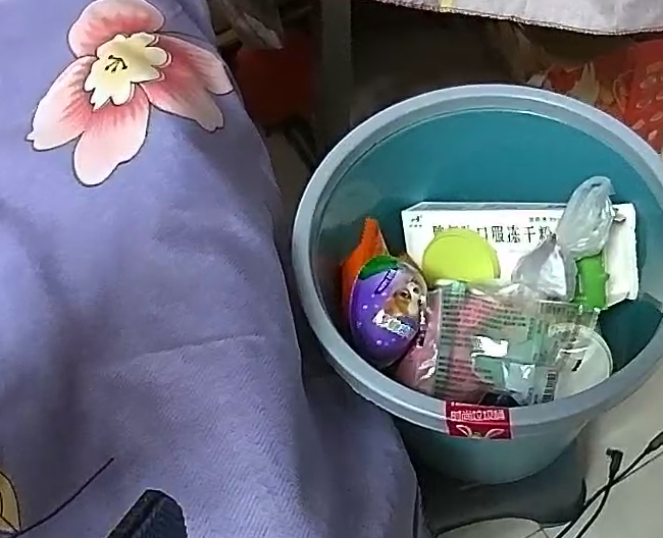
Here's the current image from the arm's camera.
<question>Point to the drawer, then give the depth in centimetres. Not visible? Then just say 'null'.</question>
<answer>null</answer>
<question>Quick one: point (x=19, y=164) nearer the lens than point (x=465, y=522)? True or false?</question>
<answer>true</answer>
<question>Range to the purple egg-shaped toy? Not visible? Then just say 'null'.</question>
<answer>36.6 cm</answer>
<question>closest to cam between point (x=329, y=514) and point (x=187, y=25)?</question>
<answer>point (x=329, y=514)</answer>
